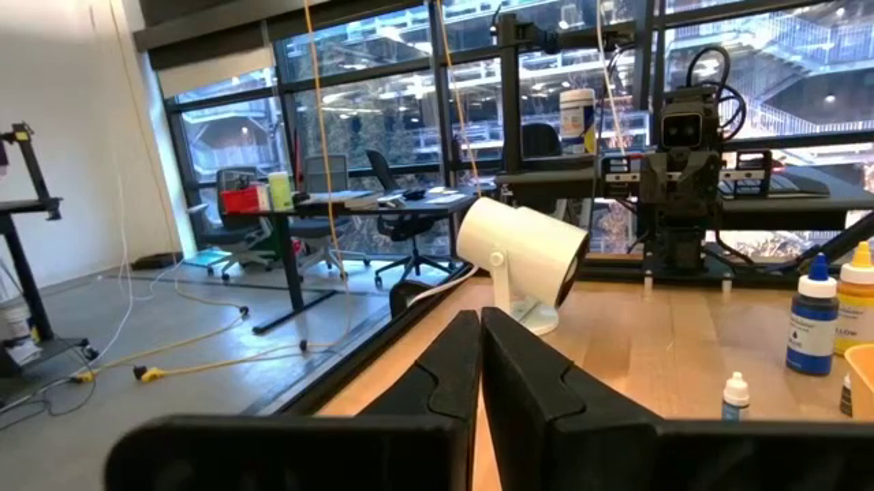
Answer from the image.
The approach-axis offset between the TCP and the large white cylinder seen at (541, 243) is 41.2cm.
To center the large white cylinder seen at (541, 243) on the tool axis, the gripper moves 11.0cm to the right and 12.0cm down.
